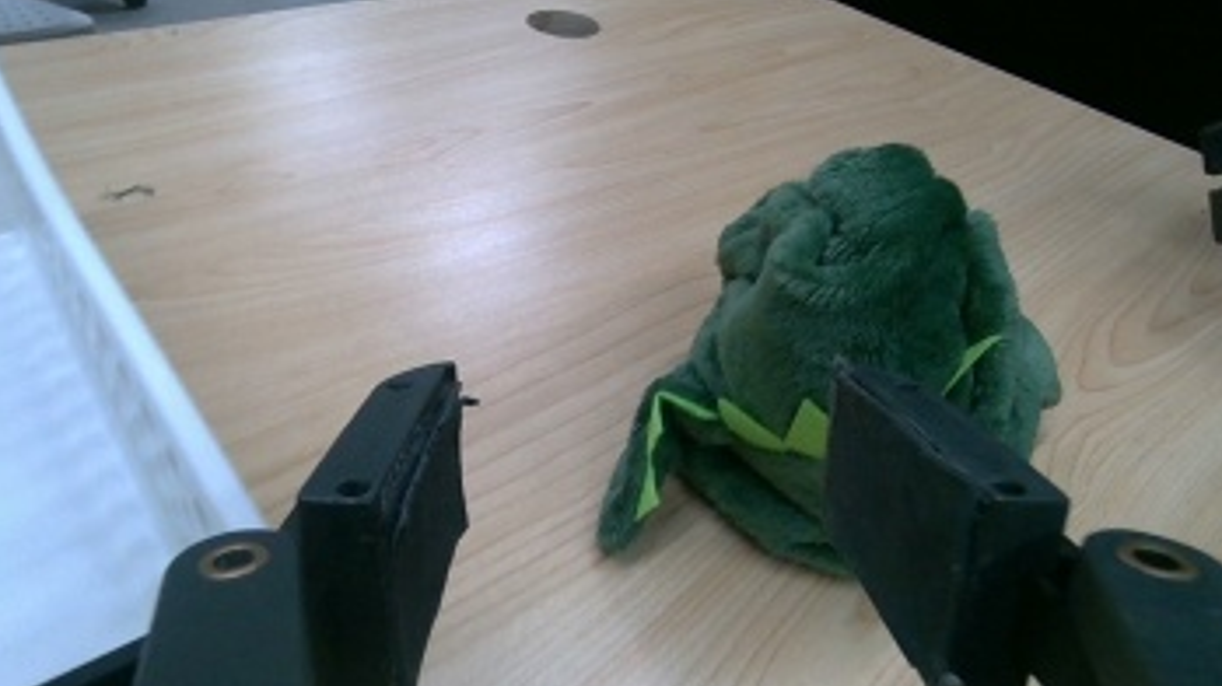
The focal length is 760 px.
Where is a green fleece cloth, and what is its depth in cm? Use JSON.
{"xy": [870, 281], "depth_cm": 17.6}
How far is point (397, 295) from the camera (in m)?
0.281
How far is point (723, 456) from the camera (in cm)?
22.1
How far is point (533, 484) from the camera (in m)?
0.225
